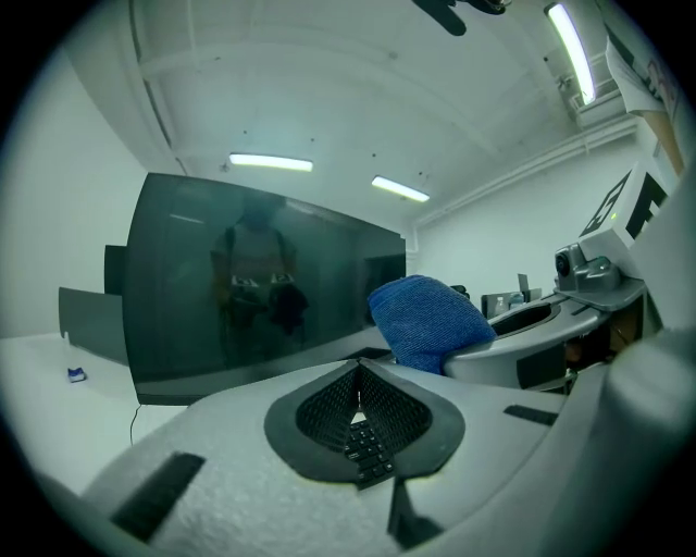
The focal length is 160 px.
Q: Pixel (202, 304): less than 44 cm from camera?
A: Yes
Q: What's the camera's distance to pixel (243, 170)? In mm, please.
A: ~2411 mm
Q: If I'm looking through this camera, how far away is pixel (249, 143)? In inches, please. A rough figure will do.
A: ~77 in
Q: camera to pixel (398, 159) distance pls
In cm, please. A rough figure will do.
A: ~253 cm
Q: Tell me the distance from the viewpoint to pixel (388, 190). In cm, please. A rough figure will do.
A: ~338 cm
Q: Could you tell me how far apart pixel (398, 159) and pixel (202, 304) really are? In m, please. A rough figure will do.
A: ~3.37 m
